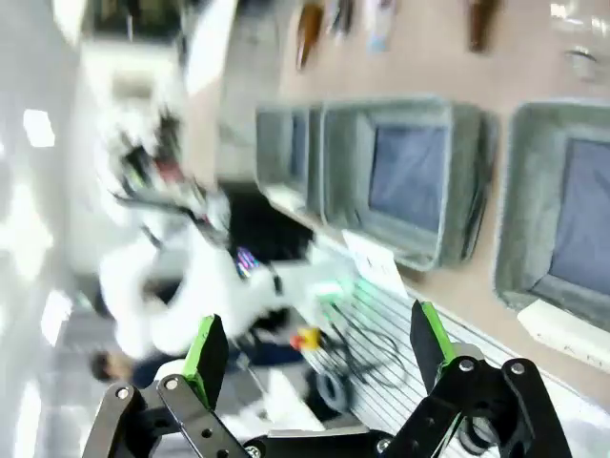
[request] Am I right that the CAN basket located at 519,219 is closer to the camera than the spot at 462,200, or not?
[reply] Yes
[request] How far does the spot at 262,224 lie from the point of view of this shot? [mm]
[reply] 2135 millimeters
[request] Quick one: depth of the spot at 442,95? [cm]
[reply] 49.3 centimeters
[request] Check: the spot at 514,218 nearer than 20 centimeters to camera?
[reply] No
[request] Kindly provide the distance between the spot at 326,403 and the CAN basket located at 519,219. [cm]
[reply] 87.7 centimeters
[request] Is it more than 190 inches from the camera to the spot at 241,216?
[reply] No
